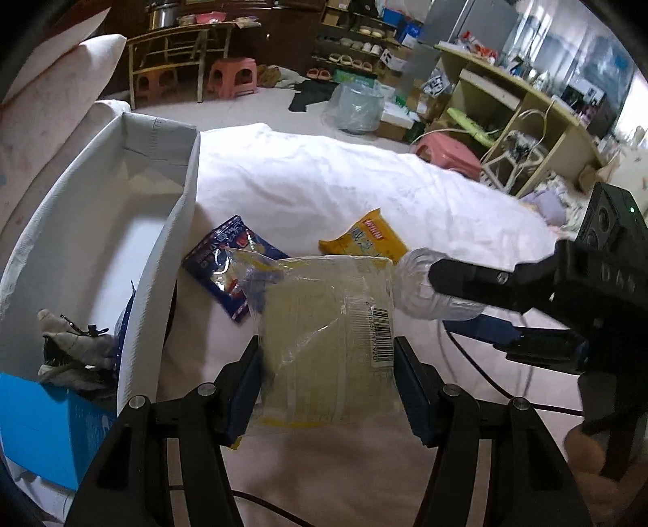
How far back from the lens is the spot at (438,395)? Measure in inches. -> 2.6
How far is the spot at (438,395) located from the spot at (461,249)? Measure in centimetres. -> 31.2
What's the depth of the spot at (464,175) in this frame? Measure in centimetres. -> 78.6
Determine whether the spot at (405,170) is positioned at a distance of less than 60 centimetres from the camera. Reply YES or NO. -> YES
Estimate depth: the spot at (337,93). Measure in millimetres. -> 983
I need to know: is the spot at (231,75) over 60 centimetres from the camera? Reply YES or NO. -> YES
